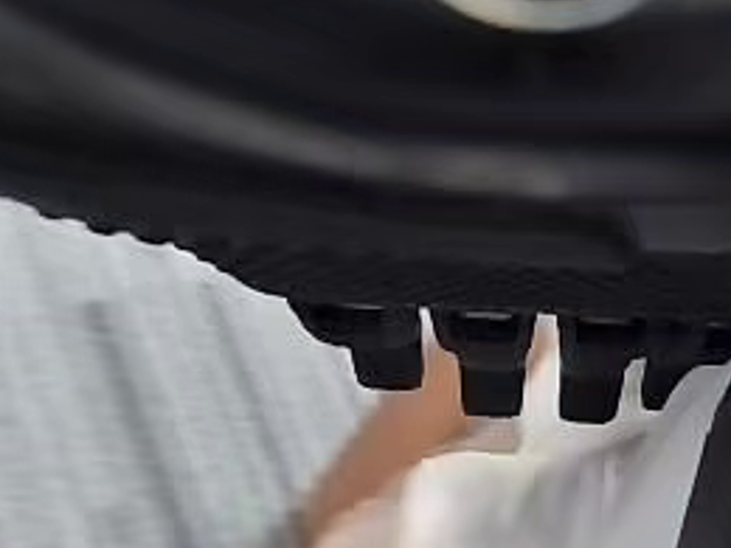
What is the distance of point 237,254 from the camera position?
82 millimetres

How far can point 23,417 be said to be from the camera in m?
0.619

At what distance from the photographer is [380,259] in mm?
76

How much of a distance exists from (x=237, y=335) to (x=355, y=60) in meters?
0.631

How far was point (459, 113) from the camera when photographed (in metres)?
0.059

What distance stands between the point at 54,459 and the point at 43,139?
58.6 centimetres

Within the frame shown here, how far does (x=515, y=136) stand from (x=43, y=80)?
0.101ft

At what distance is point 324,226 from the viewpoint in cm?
7.1

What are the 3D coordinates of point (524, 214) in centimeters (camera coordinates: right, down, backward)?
(1.2, -0.4, -6.4)

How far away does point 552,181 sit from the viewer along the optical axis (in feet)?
0.197

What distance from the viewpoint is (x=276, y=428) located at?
25.61 inches

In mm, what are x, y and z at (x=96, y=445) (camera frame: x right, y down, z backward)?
(-180, 120, -620)

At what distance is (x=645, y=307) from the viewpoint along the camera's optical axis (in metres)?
0.072

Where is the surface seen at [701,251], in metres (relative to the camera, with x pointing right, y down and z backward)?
(0.026, -0.002, -0.063)

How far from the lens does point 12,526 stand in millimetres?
584

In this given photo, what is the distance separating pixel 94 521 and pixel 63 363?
0.112 m
